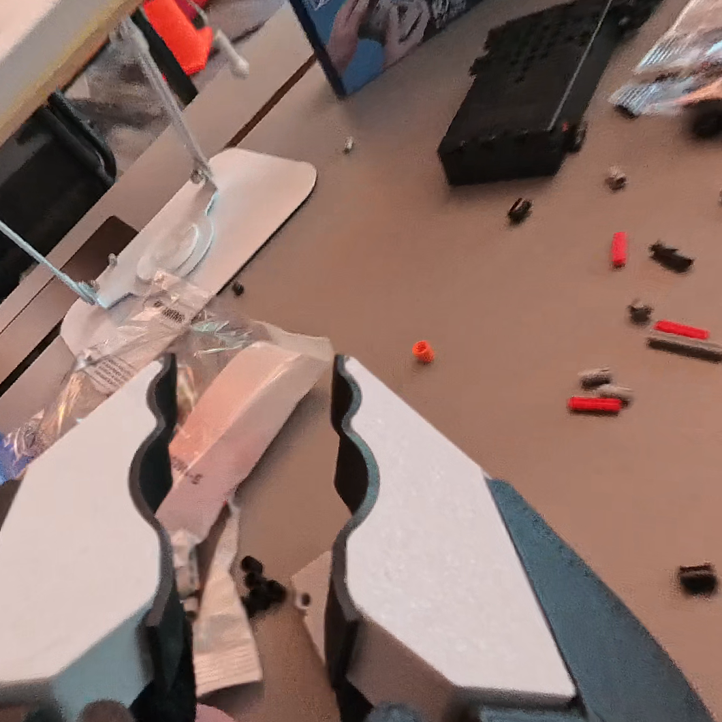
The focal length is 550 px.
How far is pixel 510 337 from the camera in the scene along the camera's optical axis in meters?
0.26

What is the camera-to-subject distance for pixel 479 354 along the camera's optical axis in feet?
0.85

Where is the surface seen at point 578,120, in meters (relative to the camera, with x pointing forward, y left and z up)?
(0.317, -0.102, 0.116)

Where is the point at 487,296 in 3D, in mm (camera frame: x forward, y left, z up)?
(277, -55, 27)

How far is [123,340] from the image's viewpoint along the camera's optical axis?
0.34 m

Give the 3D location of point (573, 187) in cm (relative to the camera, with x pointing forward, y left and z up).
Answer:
(29.6, -9.5, 7.8)

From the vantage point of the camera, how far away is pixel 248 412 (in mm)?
252

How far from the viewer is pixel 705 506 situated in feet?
0.62

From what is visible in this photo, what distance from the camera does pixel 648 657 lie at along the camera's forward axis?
6.9 centimetres

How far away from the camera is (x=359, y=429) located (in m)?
0.11

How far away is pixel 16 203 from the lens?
1.26 m

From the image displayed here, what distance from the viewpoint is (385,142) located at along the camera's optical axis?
1.301ft
